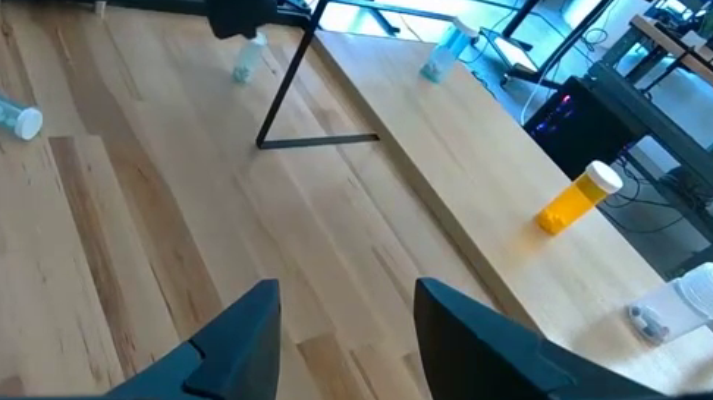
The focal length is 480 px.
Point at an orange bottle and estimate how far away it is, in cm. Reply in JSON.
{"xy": [599, 183], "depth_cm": 33.9}
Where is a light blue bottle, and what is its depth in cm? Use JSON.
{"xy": [18, 117], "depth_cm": 39.1}
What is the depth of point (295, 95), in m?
0.622
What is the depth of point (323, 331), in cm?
40.9
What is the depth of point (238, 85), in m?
0.583
